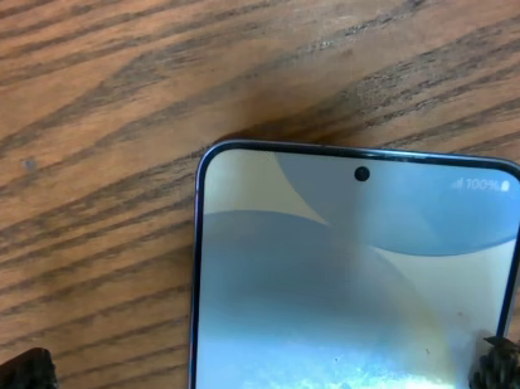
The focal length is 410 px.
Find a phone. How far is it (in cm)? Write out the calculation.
Position in the image: (361, 241)
Edges: (193, 295), (510, 308)
Apparent size = √((510 - 193)² + (308 - 295)²) = 317 px
Physical size ≈ 7.9 cm
Depth = focal length × physical size / apparent size = 410 × 7.9 / 317 = 10.2 cm
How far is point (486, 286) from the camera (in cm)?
9.7
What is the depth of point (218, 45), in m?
0.10
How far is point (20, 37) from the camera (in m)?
0.10
